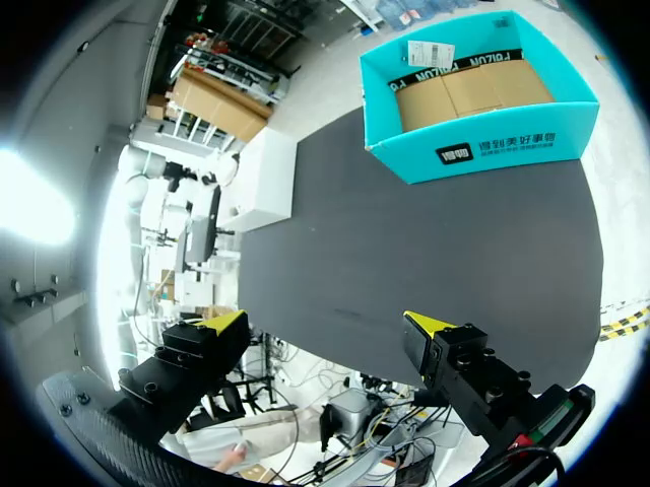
What is the range offset of the spot at pixel (x=299, y=55) behind the spot at pixel (x=315, y=361)? Report lengths in millimeters. ~1443 mm
How much distance separates the camera from the spot at pixel (x=207, y=314)? Report lengths in millimeters. ~3311 mm
How far apart, point to point, are the spot at pixel (x=299, y=55) and the spot at pixel (x=315, y=361)? Report lengths in millimeters. ~4728 mm
What is the direct line distance between the mat located at (x=427, y=245) and the spot at pixel (x=395, y=303)? Report lengths in millimeters. ~130 mm
